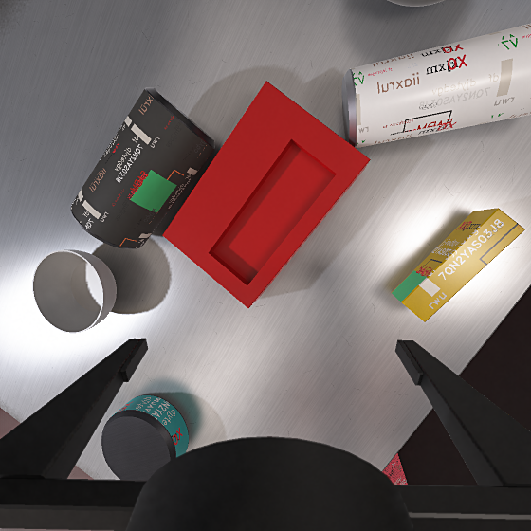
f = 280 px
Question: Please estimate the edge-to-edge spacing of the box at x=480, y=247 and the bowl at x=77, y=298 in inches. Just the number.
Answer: 10.1

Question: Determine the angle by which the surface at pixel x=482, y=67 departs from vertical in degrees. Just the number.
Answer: 87

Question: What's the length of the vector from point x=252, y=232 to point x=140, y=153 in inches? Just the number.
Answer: 4.1

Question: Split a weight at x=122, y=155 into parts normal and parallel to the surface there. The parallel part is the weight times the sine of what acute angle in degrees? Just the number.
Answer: 3

